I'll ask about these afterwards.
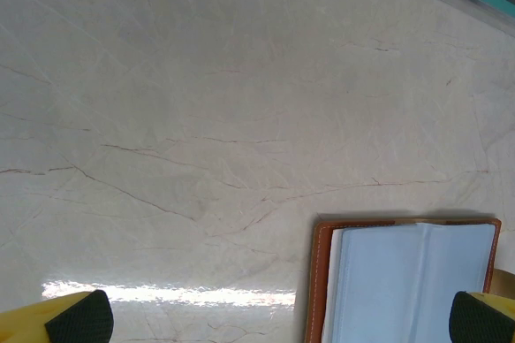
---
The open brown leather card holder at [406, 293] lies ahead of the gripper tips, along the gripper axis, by 103 mm.
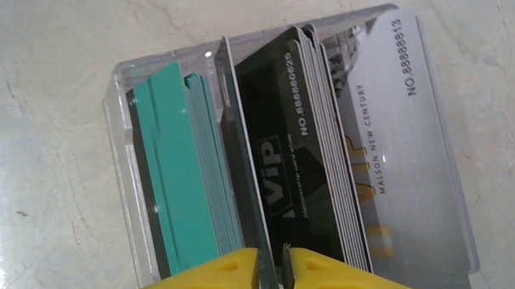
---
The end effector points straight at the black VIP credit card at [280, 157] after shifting 3 mm to the right and 16 mm up.
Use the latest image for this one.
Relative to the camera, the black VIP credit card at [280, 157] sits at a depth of 116 mm.
